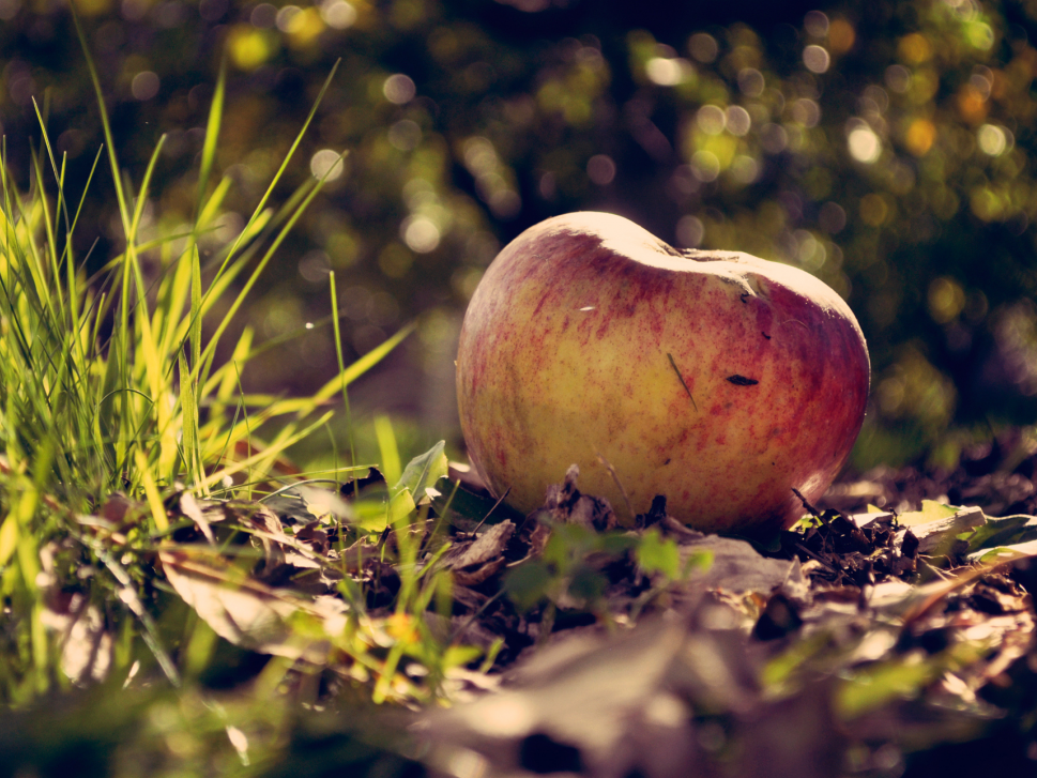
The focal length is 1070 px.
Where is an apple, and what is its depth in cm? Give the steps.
Position in the image: (657, 376)
Opposite edges: (460, 339), (863, 417)
Apparent span = sqrt((863 - 460)^2 + (417 - 339)^2) = 410 px
Physical span: about 7.9 cm
Distance = focal length * physical span / apparent span = 1070 * 7.9 / 410 = 20.6 cm
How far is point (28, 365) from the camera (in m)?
0.19
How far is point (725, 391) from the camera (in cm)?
20.1
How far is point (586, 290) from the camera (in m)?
0.21
